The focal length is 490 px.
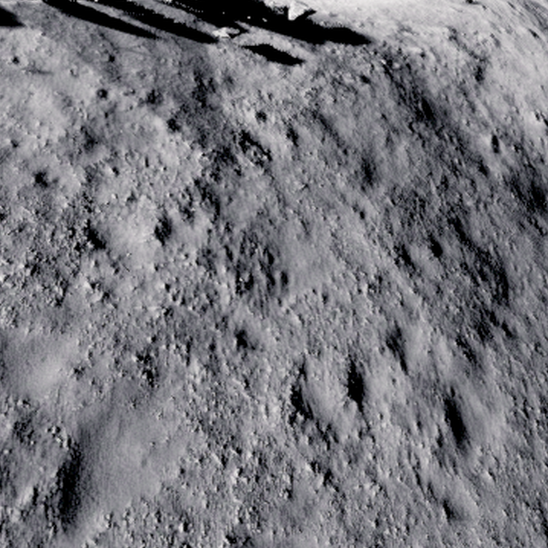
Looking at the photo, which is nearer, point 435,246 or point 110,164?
point 110,164

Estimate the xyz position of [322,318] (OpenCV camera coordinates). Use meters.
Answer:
(0.89, 0.75, 8.55)

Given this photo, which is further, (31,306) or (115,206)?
(115,206)

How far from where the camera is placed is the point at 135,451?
258 inches

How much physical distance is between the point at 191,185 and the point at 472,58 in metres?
13.8

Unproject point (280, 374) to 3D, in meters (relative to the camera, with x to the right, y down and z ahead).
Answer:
(0.14, 1.54, 7.74)

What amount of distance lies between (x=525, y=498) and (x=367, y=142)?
820 centimetres

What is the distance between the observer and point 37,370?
264 inches

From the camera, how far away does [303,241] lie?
30.5 ft

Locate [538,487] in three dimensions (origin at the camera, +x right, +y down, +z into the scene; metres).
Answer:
(4.59, 3.69, 8.17)

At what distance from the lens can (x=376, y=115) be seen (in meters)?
12.5

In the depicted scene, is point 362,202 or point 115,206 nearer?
point 115,206

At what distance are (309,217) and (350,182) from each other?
170 cm

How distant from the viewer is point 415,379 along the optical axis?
8.53 meters

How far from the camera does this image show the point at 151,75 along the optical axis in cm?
1088

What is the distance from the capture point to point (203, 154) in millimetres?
9692

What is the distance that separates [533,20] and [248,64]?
60.9 feet

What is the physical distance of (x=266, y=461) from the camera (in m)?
7.01

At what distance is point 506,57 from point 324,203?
14.0 meters

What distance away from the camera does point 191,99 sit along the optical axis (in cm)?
1087

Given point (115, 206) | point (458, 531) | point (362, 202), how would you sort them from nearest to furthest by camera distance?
point (458, 531) < point (115, 206) < point (362, 202)

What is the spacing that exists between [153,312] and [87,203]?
7.21 feet

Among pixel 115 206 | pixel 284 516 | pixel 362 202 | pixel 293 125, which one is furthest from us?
pixel 293 125
